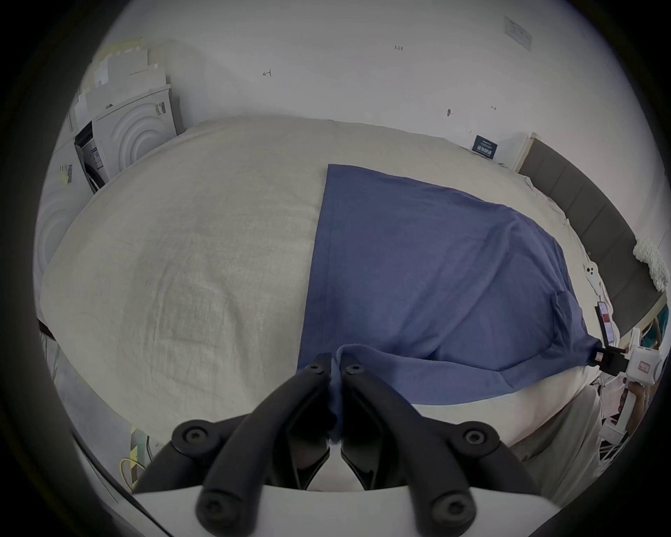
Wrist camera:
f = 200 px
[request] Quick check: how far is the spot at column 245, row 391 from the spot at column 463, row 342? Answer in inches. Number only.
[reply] 9.2
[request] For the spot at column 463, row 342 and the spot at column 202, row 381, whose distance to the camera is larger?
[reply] spot at column 463, row 342
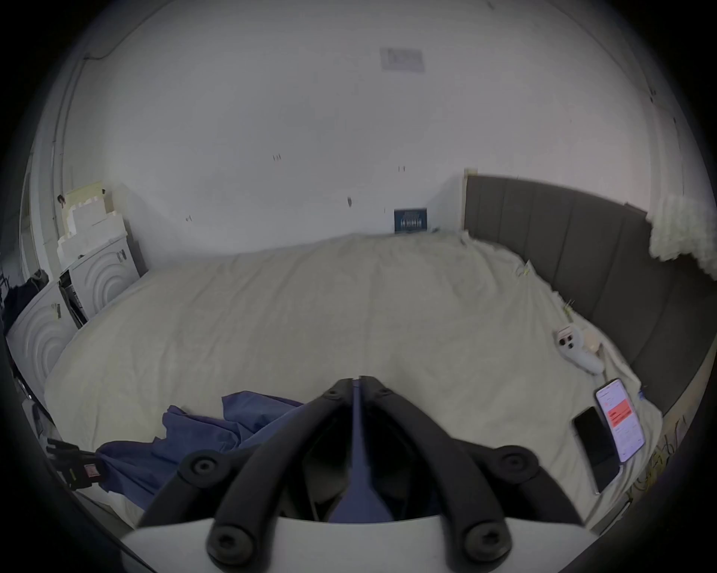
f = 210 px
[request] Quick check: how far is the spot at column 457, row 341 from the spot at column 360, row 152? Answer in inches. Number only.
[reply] 36.8
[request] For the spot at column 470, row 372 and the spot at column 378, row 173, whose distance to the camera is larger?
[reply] spot at column 378, row 173
